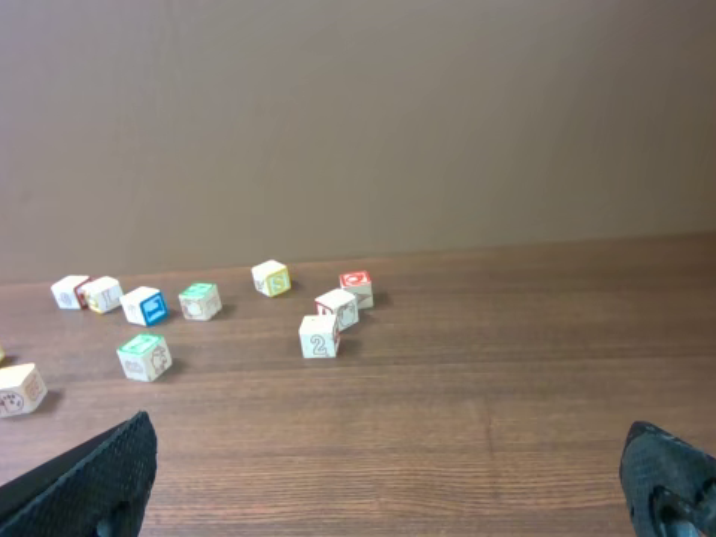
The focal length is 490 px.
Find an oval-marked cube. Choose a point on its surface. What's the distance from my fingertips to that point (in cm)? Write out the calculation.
Where the fingertips would meet: at (388, 445), depth ≈ 9.5 cm
Oval-marked cube: at (14, 388), depth ≈ 39.1 cm
Ahead = object depth − fingertip depth = 39.1 − 9.5 = 29.6 cm
Right of the fingertips ≈ -30.6 cm
Down from the fingertips ≈ 6.4 cm
Distance = √(ahead² + right² + down²) = √(29.6² + (-30.6)² + 6.4²) = 43.1 cm
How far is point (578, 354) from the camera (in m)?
0.415
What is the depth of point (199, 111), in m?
0.561
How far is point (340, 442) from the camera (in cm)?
34.7
